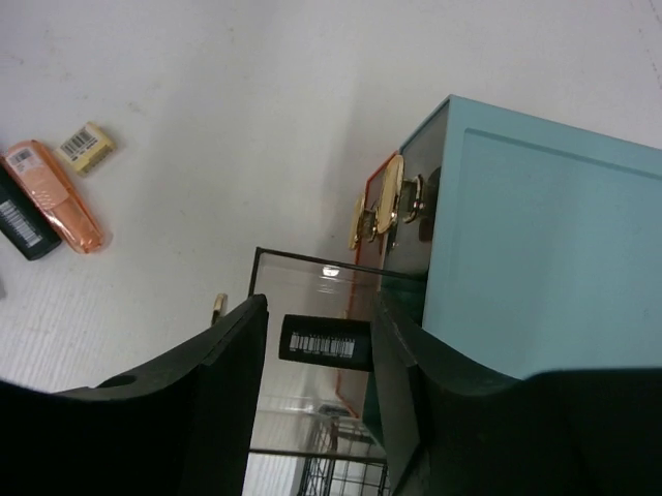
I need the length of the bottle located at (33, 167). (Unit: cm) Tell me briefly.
Estimated 8.5 centimetres.
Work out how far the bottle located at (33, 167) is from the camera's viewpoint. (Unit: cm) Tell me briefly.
About 26.5 centimetres.
